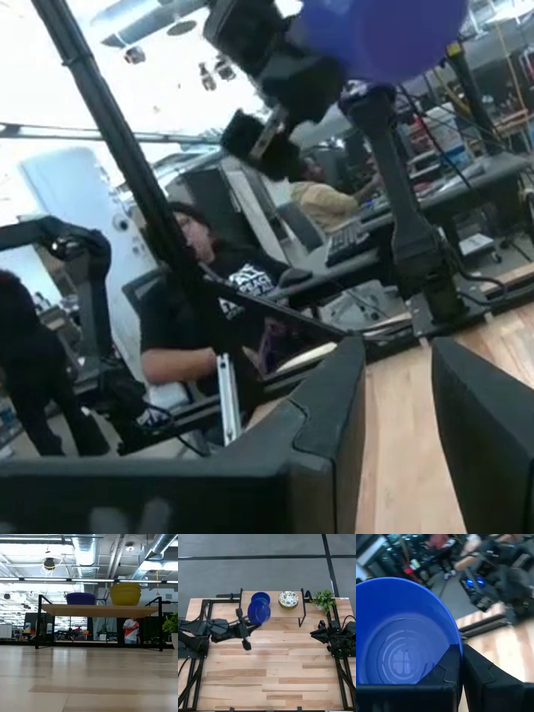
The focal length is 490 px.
Query: distance from camera to the table at (398,432) in cm?
Result: 54.9
Query: I want to know how far the spot at pixel (172,504) is from the camera. (Unit: cm)
Result: 3.9
Query: the depth at the spot at pixel (384,260) in cm?
Result: 122.9
Query: What distance is there between the table at (398,432) and the spot at pixel (223,354) in cm?
Result: 35.2
